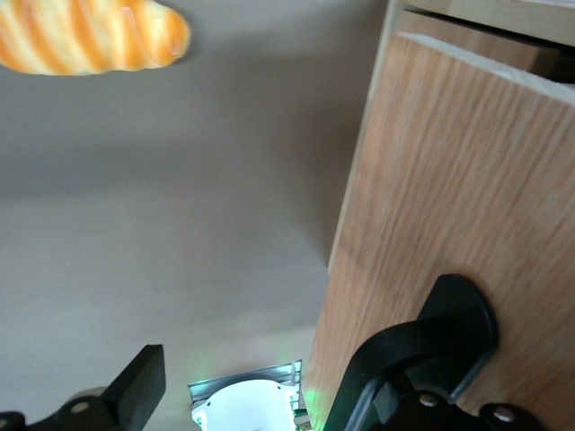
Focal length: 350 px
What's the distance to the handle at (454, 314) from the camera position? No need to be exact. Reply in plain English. The photo places the handle at (454, 314) at a depth of 0.14 meters.
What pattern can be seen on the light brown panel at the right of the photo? wood grain
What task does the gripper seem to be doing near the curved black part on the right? grasping a handle, perhaps to open or close something
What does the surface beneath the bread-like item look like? plain, smooth and grey
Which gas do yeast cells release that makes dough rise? carbon dioxide
